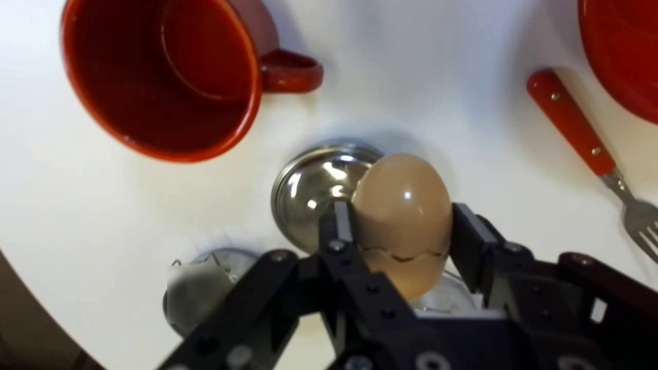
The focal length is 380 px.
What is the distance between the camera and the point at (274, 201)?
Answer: 10.7 in
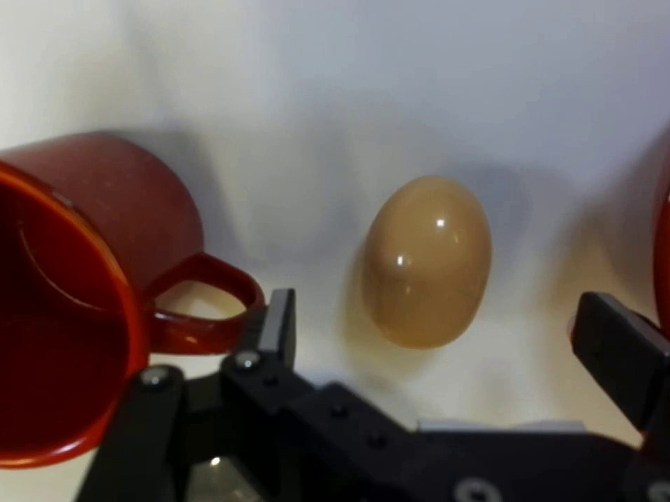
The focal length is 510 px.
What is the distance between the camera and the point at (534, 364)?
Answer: 8.9 in
